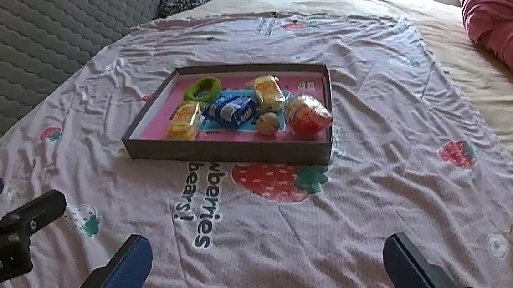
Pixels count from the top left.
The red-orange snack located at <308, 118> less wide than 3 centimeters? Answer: Nope.
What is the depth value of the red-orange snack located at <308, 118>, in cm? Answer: 35.5 centimeters.
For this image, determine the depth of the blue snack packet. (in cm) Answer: 40.8 centimeters.
